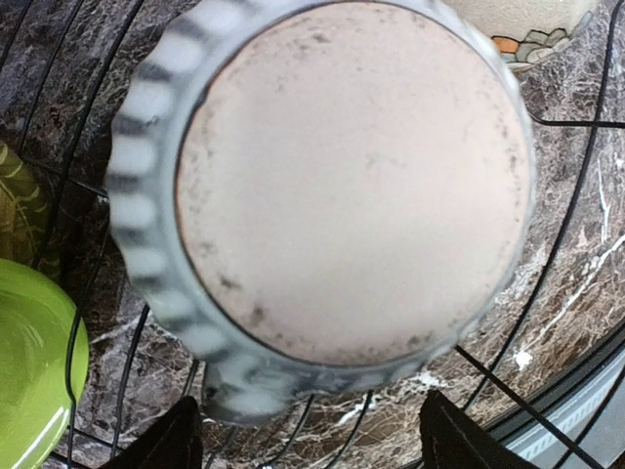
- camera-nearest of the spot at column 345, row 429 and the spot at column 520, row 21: the spot at column 520, row 21
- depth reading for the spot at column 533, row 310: 191 mm
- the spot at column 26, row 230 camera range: 101 mm
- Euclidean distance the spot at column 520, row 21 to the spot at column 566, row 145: 138 mm
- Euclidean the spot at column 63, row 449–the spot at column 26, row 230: 166 mm
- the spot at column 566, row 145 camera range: 168 mm
